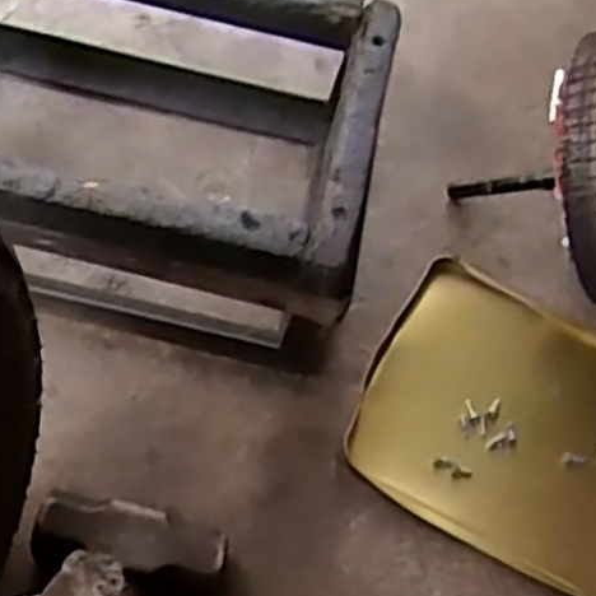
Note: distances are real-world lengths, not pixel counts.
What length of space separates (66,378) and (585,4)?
657mm

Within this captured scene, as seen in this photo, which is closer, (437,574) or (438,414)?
(437,574)

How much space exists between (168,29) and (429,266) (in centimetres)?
33.8

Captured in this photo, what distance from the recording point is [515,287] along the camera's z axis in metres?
0.81

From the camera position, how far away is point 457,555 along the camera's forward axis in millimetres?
669

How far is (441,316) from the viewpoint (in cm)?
76.1

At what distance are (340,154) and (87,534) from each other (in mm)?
303

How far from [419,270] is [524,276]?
0.311ft

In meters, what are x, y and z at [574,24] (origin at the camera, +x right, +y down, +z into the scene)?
(0.270, -0.267, 0.961)

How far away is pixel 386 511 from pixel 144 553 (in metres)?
0.19

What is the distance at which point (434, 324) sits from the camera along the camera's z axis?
0.76 m

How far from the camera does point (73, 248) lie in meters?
0.60

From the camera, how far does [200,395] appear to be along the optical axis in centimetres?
69.1

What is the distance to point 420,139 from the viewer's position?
0.87 metres

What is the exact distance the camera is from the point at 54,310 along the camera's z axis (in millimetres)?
703

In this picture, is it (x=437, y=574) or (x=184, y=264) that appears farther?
(x=437, y=574)

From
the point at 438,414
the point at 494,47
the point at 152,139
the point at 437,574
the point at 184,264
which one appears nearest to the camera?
the point at 184,264

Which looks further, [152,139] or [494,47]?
[494,47]

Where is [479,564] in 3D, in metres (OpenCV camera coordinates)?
(0.132, 0.195, 0.671)

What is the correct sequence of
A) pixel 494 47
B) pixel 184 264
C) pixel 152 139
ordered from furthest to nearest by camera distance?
pixel 494 47, pixel 152 139, pixel 184 264

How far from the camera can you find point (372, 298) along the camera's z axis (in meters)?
0.77

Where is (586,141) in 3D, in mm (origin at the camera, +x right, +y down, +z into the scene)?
(196, -106, 664)

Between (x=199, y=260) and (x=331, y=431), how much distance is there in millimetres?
187
